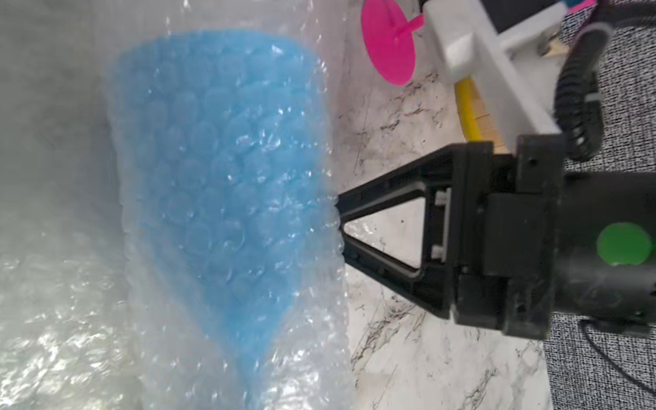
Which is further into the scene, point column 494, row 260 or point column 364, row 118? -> Point column 364, row 118
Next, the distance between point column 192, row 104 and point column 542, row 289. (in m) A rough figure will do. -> 0.13 meters
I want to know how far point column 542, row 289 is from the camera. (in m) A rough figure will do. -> 0.12 meters
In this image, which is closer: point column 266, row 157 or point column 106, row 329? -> Point column 266, row 157
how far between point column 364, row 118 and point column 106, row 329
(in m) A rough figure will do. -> 0.23 meters
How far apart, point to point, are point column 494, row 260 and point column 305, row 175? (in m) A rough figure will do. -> 0.07 meters
